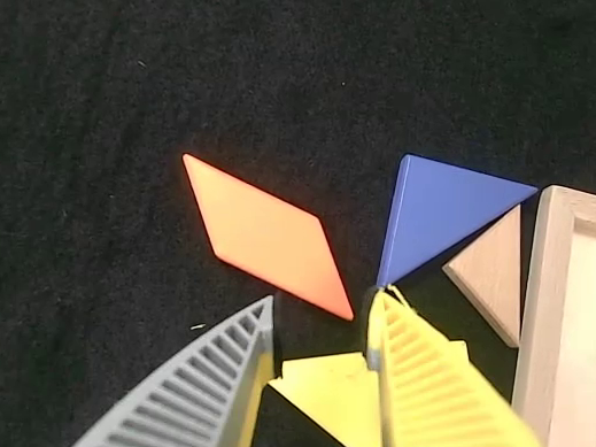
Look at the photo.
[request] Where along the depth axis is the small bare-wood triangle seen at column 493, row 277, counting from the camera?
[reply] 17.1 centimeters
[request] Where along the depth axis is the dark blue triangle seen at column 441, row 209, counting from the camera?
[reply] 17.3 centimeters
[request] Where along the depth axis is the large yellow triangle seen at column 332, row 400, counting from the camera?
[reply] 15.9 centimeters
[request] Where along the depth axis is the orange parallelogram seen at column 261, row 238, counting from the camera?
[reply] 17.1 centimeters
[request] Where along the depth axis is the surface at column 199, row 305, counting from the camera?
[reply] 16.7 centimeters
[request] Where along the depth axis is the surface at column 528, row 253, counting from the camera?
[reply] 17.7 centimeters
